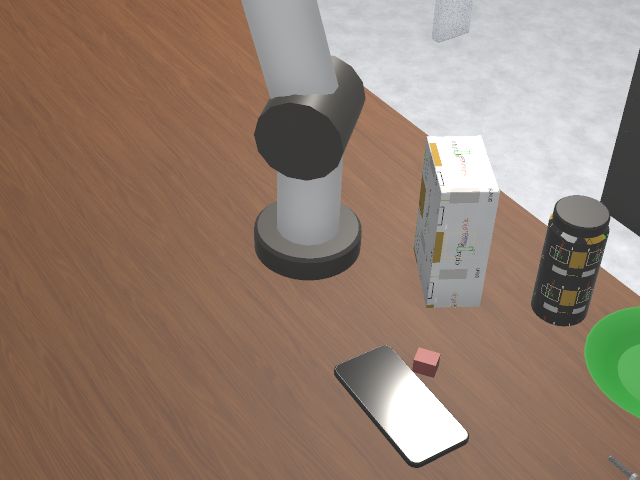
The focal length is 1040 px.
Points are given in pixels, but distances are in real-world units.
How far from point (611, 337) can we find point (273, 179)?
0.488 m

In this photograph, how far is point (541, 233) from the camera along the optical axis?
1.318 metres

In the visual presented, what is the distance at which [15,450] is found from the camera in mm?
1032

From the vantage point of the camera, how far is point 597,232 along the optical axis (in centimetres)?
109.9

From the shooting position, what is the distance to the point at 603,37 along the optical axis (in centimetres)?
332.4

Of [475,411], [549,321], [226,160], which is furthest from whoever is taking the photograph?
[226,160]

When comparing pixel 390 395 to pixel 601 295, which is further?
pixel 601 295

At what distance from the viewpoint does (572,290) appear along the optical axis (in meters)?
1.146

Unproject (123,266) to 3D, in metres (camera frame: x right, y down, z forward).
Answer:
(-0.236, 0.032, 1.246)

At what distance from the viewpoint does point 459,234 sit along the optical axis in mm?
1136

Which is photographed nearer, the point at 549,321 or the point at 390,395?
the point at 390,395

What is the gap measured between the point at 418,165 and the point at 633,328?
388 millimetres

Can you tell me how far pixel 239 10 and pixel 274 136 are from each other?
27.04 inches

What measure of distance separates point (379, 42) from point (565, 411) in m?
2.307

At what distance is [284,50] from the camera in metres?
1.072

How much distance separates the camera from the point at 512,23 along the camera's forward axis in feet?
11.079

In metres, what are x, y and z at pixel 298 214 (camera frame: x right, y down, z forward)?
(-0.025, -0.030, 1.205)
